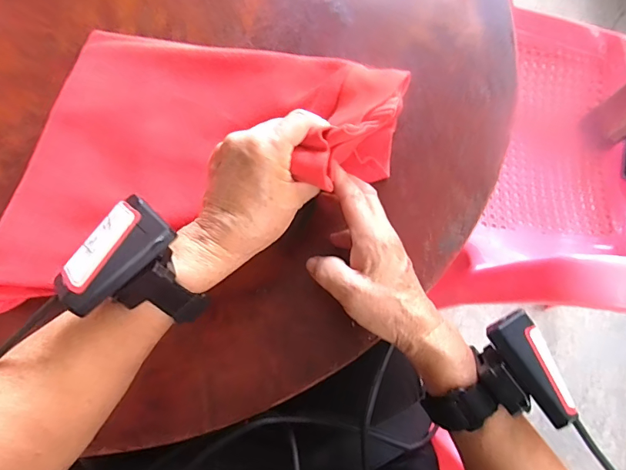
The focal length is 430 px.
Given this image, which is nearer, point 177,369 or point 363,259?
point 363,259

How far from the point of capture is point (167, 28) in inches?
17.95

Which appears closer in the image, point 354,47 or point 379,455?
point 379,455

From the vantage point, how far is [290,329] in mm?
374

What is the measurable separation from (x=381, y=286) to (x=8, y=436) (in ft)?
0.751

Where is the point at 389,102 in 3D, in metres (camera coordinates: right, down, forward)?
(0.064, -0.109, 0.348)

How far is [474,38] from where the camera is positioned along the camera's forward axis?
0.445 m

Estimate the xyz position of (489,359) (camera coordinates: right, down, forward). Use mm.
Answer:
(117, 82, 276)

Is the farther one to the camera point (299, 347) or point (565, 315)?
point (565, 315)

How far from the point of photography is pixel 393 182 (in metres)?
0.404

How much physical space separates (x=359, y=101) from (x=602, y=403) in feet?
2.760

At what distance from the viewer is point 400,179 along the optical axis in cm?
40.5

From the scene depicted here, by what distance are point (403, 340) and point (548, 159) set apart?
17.66 inches

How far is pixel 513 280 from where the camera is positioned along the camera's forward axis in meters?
0.418

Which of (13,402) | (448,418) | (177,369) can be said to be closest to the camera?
(13,402)

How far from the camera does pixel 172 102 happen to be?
39.8 cm

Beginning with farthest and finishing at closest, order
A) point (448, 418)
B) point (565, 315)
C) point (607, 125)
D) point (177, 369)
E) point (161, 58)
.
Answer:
point (565, 315) → point (607, 125) → point (161, 58) → point (177, 369) → point (448, 418)

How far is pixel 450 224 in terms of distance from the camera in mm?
393

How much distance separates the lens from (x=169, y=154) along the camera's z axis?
0.386 meters

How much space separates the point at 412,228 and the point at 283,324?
0.478ft

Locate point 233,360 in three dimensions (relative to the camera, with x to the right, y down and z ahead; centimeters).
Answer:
(-6.6, 10.5, 36.4)

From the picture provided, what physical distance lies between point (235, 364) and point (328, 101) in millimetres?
241

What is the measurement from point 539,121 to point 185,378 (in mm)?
591
